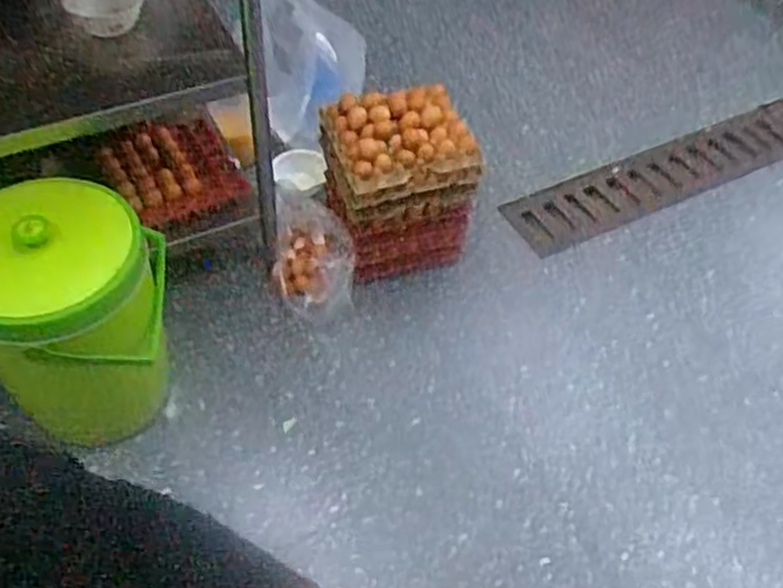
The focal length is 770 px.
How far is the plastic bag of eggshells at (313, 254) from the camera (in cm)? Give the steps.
Opposite edges: (316, 199), (312, 320)
Real size: about 28.7 cm
Size in pixels = sqrt((316 - 312)^2 + (320 - 199)^2) = 121 px
Depth = focal length * real size / size in pixels = 770 * 28.7 / 121 = 182.6 cm
